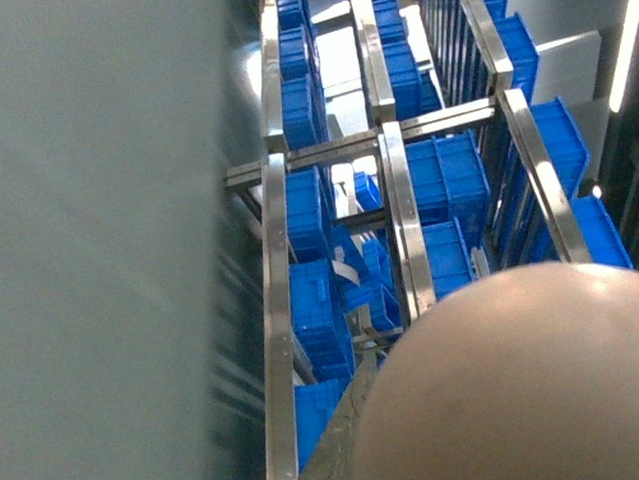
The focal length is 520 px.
How far is pixel <470, 421> located from pixel <555, 327> (cm)? No need to be exact.
2 cm
depth of pixel <596, 391>
In cm, please. No need to be exact.
6 cm
Please report the distance between the lens and pixel <376, 472>. In cm, please. No need to be exact.
7 cm
Find the distance between pixel <470, 421> and the camera. In cm, please. No need to be exact.
6 cm
Give me the depth of pixel <555, 327>. In cm, please. No need to be exact.
7 cm
Say the depth of pixel <359, 443>. In cm, please. No need to be exact.
8 cm
